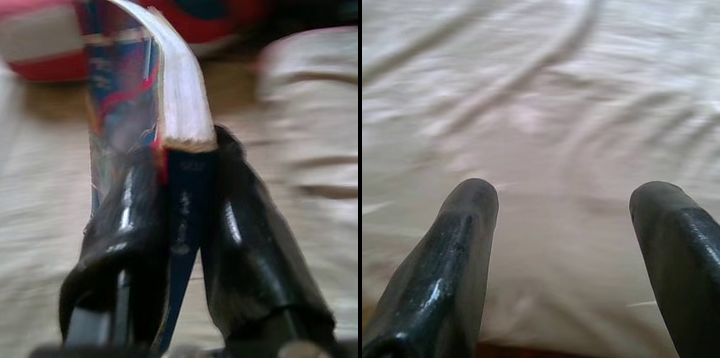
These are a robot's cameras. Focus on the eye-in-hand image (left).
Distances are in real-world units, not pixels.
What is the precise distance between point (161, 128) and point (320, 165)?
0.362 meters

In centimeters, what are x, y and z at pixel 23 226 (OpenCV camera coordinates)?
(-24.9, 7.6, 46.9)

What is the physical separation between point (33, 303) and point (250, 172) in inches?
16.58

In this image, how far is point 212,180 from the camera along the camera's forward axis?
2.80 inches

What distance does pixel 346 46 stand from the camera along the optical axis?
46.4 cm

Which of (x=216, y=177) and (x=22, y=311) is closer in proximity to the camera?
(x=216, y=177)

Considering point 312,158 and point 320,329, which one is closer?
point 320,329

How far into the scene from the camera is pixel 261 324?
7.0cm

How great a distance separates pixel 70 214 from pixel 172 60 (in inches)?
16.89

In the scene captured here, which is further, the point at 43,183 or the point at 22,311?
the point at 43,183

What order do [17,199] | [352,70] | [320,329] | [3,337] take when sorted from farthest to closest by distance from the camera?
[17,199]
[352,70]
[3,337]
[320,329]

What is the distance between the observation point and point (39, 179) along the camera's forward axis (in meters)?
0.522

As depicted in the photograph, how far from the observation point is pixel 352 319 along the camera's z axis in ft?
1.055

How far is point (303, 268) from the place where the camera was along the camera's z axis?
73 millimetres

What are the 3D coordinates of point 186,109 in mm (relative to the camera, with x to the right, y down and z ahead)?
(2, -17, 73)

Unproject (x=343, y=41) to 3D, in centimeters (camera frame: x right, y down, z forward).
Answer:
(25.6, -21.4, 47.4)

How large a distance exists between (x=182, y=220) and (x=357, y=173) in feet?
1.120

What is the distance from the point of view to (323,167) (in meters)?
0.379

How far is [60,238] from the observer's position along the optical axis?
44.8 centimetres

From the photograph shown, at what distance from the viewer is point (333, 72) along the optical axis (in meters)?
0.435

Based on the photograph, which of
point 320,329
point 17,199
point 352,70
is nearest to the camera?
point 320,329

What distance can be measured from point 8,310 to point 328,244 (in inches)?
16.34

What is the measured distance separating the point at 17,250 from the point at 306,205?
0.419 m
